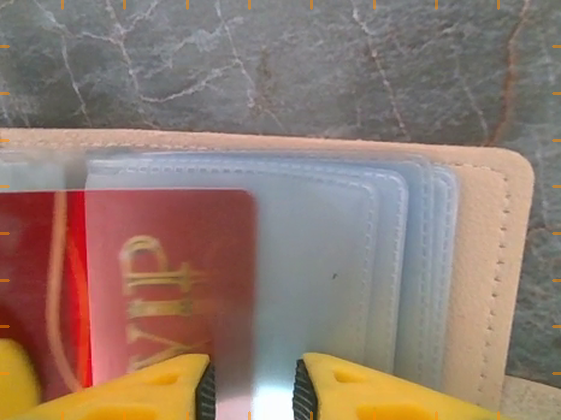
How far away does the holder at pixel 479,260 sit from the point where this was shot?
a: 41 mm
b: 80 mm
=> b
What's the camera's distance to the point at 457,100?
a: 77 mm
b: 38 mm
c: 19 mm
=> a
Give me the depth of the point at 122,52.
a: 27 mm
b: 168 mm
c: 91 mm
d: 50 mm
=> c
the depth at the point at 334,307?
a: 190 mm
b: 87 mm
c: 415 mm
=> b
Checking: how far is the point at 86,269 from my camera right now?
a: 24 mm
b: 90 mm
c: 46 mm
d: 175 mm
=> b
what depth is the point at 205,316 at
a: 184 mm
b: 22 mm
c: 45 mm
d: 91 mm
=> d
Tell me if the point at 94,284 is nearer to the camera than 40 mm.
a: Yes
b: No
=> b
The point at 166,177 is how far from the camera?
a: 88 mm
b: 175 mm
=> a
